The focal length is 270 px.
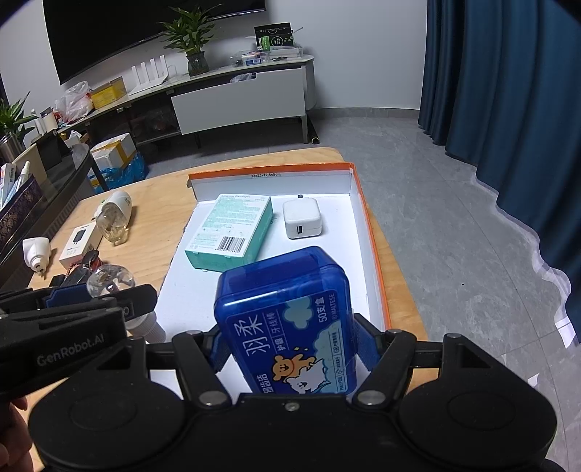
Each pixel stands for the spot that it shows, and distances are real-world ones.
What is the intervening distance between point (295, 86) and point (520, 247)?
1141 millimetres

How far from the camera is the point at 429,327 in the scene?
2.021ft

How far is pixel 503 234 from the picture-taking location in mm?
800

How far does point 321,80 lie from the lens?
4.498 ft

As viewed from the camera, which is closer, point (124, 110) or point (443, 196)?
point (443, 196)

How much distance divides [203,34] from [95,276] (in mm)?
1427

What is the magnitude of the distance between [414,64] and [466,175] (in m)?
0.808

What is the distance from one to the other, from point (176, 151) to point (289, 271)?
5.304ft

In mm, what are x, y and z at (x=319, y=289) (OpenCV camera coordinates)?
(10, 13, 99)

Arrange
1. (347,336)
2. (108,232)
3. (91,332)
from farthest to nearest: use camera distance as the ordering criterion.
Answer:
(108,232) → (347,336) → (91,332)

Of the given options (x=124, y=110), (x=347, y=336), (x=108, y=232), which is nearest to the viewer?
(x=347, y=336)

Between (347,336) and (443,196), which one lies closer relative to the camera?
(347,336)

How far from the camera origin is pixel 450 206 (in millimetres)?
928

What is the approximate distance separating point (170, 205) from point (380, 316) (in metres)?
0.349

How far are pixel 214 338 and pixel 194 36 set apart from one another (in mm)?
1416

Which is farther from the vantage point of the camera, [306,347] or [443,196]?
[443,196]

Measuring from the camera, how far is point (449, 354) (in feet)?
0.227

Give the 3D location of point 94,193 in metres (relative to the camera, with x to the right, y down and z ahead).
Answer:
(-0.608, -0.188, 0.654)

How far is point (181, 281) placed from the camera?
0.942 ft

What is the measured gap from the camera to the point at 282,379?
110 mm

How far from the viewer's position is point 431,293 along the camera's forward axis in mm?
683

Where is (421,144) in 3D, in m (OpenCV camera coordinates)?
(0.713, -0.608, 1.292)

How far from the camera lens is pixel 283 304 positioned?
0.322 ft
